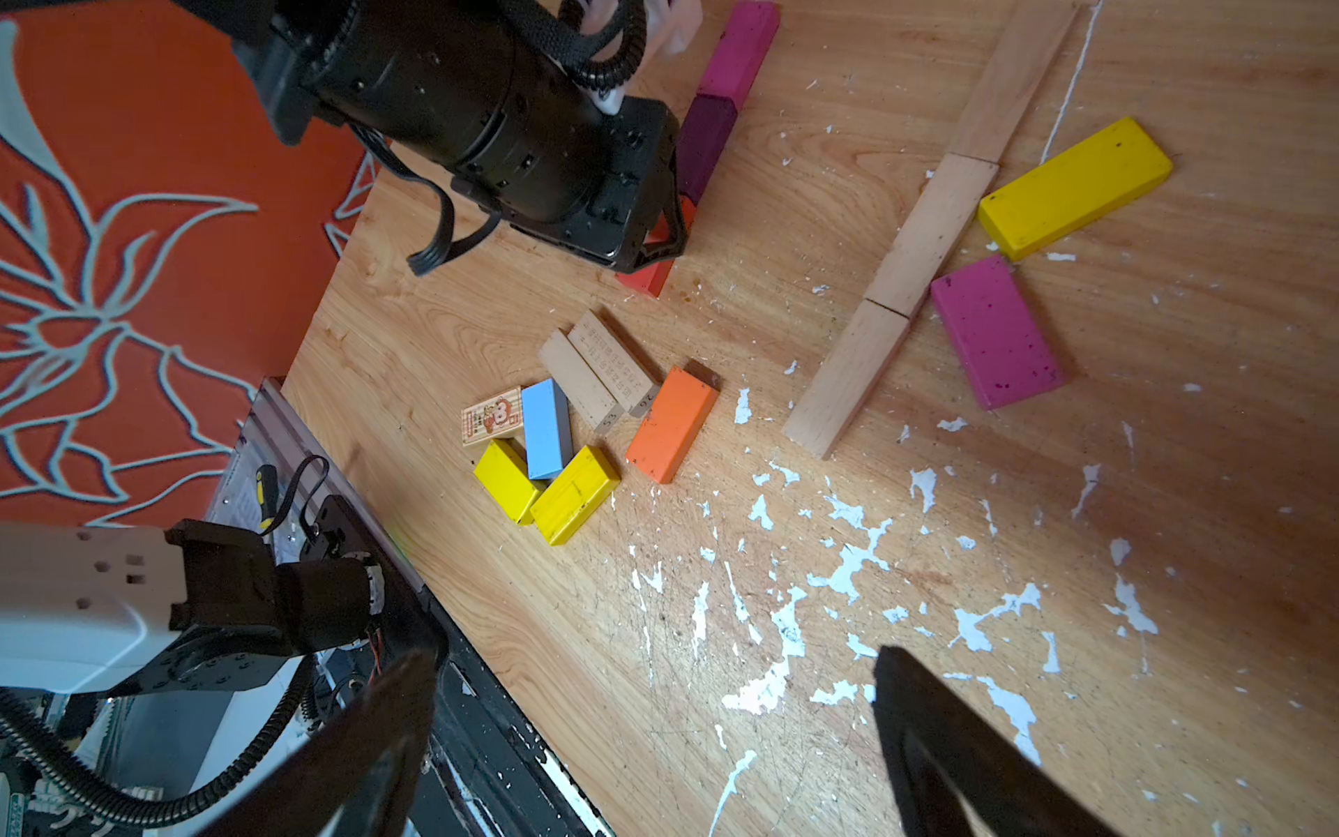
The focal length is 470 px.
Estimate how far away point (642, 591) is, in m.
0.28
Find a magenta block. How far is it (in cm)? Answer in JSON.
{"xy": [746, 56], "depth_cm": 29.6}
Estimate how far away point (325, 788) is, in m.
0.07
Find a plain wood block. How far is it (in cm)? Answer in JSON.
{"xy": [844, 381], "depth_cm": 23.5}
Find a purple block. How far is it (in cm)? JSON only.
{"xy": [1006, 356], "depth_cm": 20.5}
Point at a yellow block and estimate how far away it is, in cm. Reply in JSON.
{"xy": [1113, 167], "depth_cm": 19.9}
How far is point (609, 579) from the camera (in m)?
0.29
